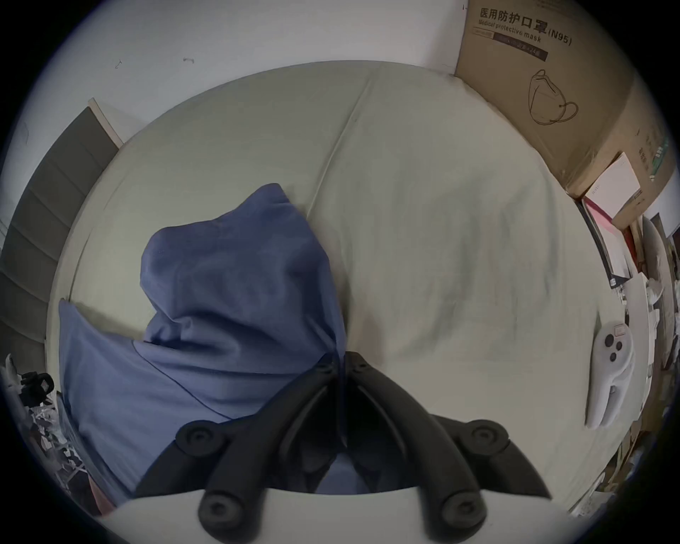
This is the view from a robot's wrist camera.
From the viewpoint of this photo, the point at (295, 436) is two inches away.
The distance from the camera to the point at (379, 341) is four inches.
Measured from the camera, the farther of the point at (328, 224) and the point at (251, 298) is the point at (328, 224).
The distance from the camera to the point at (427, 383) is four inches.
